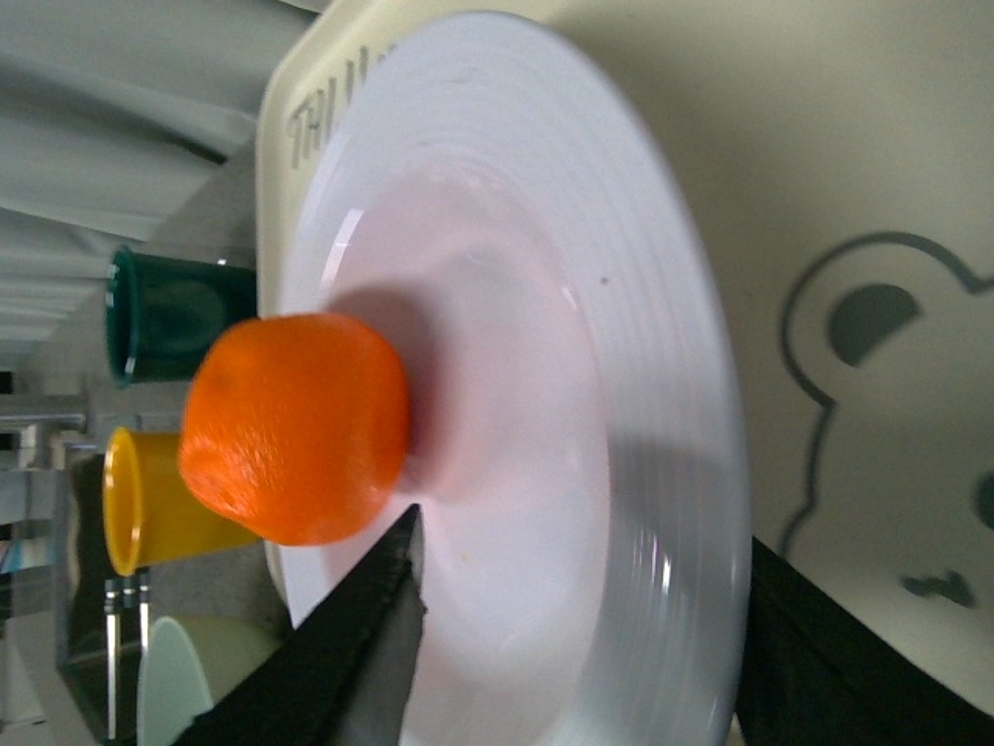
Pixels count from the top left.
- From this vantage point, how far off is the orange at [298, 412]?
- 17.3 cm
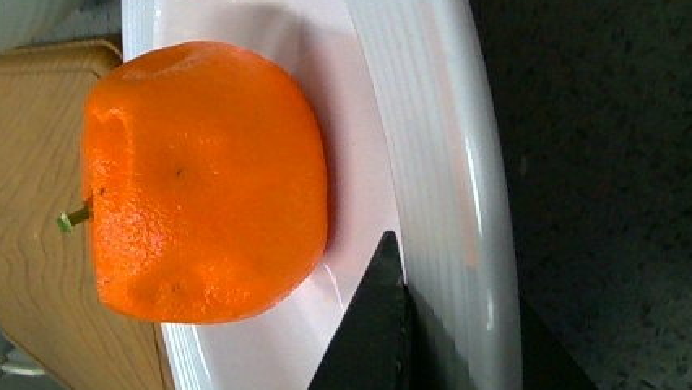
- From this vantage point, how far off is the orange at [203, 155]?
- 13.9 cm
